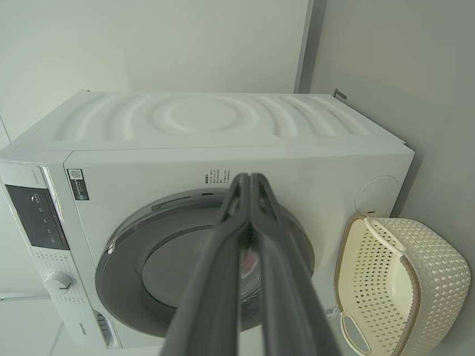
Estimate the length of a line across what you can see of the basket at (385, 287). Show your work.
Physical span ≈ 25.7 cm
Edge pixels: (335, 283), (466, 294)
Apparent span = √((466 - 335)² + (294 - 283)²) = 131 px
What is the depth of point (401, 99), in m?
0.592
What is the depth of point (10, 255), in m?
1.237
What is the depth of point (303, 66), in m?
0.952
